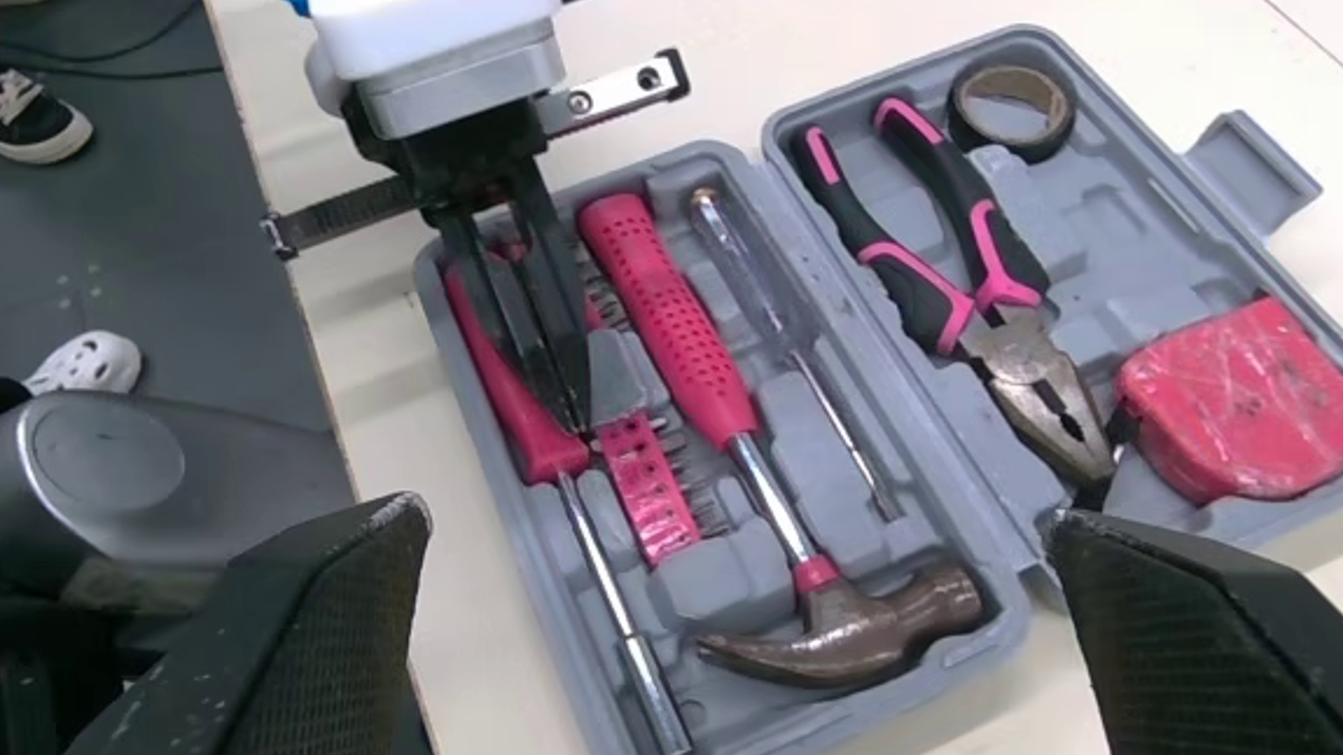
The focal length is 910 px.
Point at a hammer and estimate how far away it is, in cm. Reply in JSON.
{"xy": [863, 636], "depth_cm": 23.7}
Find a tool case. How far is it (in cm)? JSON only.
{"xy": [1147, 237], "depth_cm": 29.4}
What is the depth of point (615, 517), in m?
0.262
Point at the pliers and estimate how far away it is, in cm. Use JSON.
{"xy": [991, 326], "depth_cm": 28.6}
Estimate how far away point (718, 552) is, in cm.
25.3
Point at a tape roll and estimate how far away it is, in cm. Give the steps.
Pixel: (991, 80)
Endpoints: (950, 99), (1072, 121)
Size in pixels = √((1072 − 950)² + (121 − 99)²) = 124 px
True size ≈ 4.3 cm
Depth = focal length × true size ÷ size in pixels = 910 × 4.3 ÷ 124 = 31.6 cm
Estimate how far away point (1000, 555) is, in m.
0.244
